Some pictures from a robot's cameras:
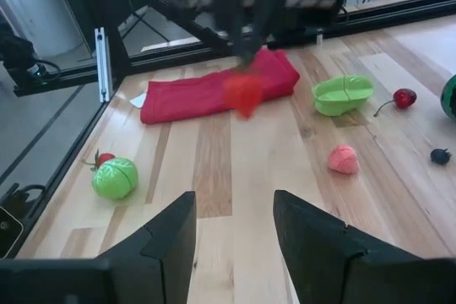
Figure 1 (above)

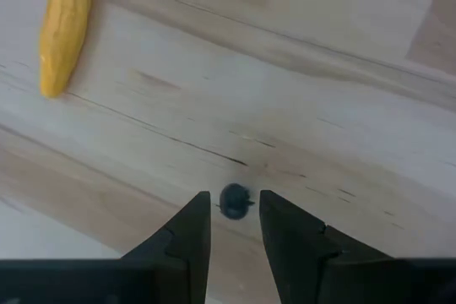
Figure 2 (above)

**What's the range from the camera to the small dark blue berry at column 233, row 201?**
12.1 centimeters

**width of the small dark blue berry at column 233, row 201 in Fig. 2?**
1.4 centimeters

